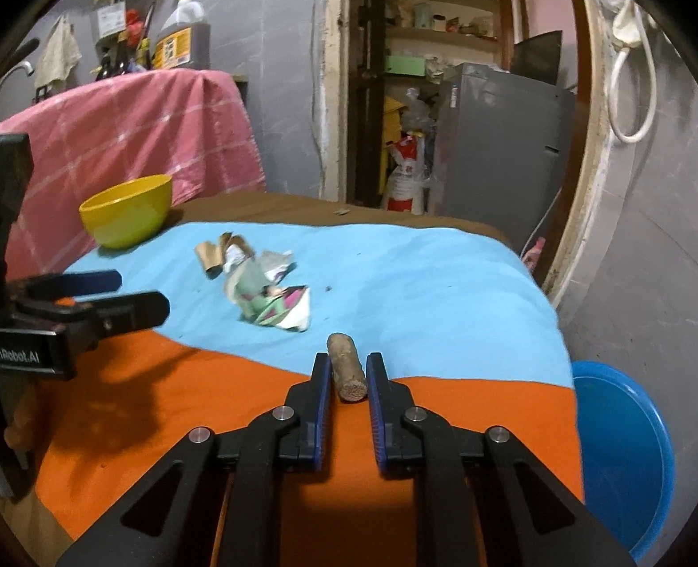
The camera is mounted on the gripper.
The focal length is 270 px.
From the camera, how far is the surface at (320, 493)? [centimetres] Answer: ~7.0 centimetres
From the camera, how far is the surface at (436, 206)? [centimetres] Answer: ~119.3 centimetres
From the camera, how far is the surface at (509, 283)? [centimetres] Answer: ~15.3 centimetres
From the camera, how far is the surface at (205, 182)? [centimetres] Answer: ~46.8 centimetres
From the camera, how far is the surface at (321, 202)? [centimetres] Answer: ~29.7 centimetres
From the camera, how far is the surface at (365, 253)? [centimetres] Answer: ~21.7 centimetres
